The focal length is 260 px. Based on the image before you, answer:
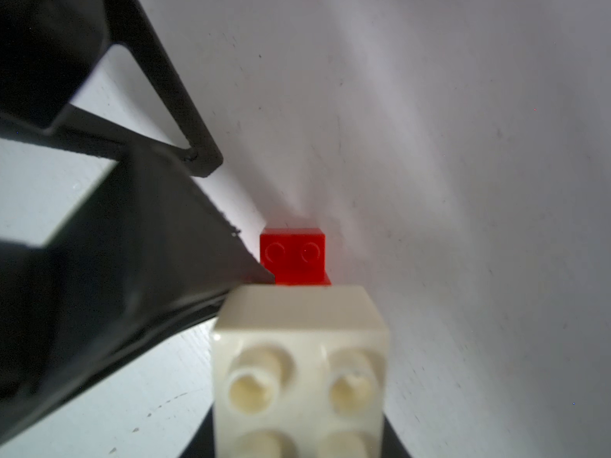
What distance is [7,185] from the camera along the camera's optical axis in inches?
4.79

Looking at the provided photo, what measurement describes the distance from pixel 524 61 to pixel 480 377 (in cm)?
16.8

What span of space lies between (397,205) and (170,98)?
4.62 inches

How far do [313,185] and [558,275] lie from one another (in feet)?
0.504

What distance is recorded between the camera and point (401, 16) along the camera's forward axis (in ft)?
0.437

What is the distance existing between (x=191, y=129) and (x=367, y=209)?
3.70 inches

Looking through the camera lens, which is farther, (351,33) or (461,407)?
(461,407)

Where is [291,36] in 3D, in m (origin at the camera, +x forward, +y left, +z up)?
(0.128, 0.007, 0.089)

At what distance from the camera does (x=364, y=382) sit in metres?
0.056

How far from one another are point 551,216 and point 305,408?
178 millimetres

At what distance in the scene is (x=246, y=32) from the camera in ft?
0.412

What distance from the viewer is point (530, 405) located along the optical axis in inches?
6.83

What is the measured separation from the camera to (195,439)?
0.198 feet

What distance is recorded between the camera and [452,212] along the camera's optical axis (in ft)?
0.492

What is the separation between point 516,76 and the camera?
145mm

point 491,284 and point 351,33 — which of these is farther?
point 491,284

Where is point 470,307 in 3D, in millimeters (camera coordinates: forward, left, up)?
(159, -96, -43)

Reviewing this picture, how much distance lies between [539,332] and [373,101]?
162 millimetres

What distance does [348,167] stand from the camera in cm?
14.0

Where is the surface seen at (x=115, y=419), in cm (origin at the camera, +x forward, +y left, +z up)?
(14.5, 11.1, -10.3)
